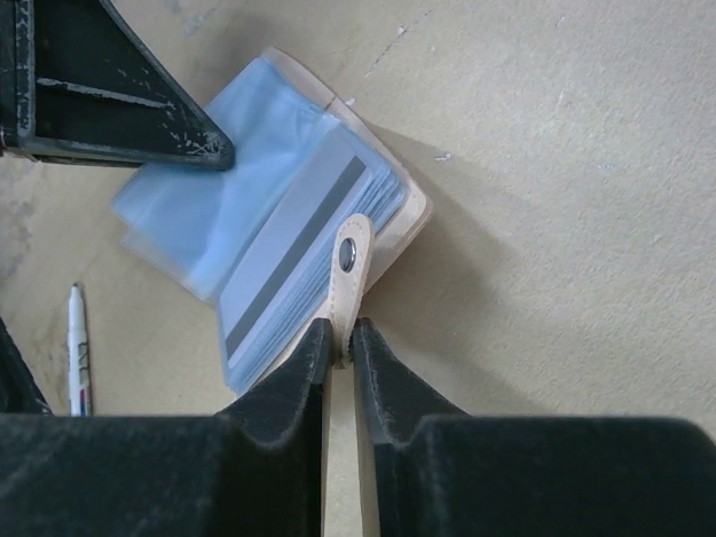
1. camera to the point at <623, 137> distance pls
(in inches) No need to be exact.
6
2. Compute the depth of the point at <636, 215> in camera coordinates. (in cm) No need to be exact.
15
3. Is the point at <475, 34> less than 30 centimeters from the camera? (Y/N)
Y.
